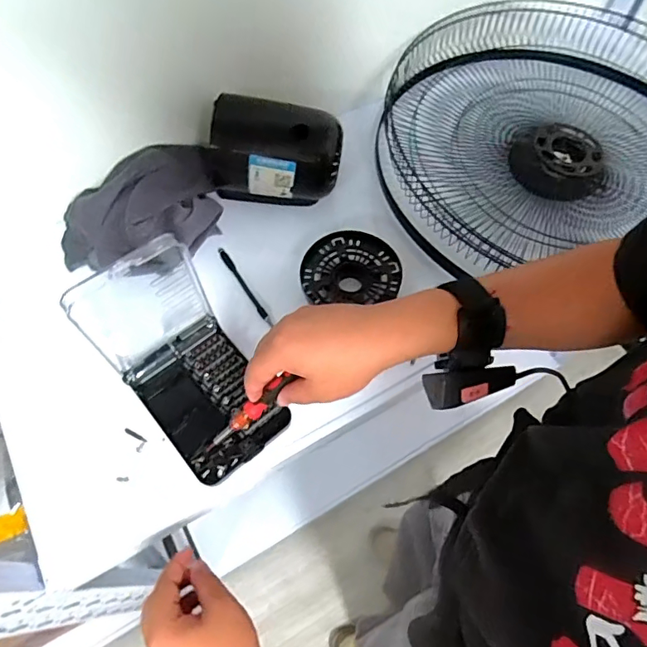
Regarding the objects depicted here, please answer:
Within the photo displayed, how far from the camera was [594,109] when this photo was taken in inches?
27.83

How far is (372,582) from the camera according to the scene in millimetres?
1252

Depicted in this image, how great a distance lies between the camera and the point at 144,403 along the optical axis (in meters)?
0.50

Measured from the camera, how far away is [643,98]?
0.72 metres

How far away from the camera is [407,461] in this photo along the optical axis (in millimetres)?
1240

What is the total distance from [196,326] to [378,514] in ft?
3.08

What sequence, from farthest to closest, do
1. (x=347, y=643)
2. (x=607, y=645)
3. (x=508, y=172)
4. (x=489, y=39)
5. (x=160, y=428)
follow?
(x=347, y=643), (x=489, y=39), (x=508, y=172), (x=160, y=428), (x=607, y=645)

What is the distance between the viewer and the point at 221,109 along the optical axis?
548mm

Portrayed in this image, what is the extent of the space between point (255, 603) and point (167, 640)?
954mm

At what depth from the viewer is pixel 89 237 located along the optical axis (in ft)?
1.84

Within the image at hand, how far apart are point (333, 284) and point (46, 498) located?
0.36 meters

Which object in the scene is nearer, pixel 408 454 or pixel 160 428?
pixel 160 428

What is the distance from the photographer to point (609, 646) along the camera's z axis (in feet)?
0.74

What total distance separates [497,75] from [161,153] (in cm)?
49.8

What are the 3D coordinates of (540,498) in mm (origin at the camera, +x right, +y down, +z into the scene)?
(155, 124, 347)

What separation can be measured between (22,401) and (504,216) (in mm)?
592

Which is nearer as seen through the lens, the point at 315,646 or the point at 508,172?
the point at 508,172

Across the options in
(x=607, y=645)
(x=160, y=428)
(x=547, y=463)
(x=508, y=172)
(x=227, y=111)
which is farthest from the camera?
(x=508, y=172)

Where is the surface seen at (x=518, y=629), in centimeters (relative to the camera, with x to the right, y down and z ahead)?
(11.3, 17.7, 28.2)

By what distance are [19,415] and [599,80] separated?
901mm

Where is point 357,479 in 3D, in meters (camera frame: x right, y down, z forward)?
(0.086, 0.389, 1.218)

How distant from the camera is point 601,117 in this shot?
2.292 feet

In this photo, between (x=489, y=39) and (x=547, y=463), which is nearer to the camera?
(x=547, y=463)
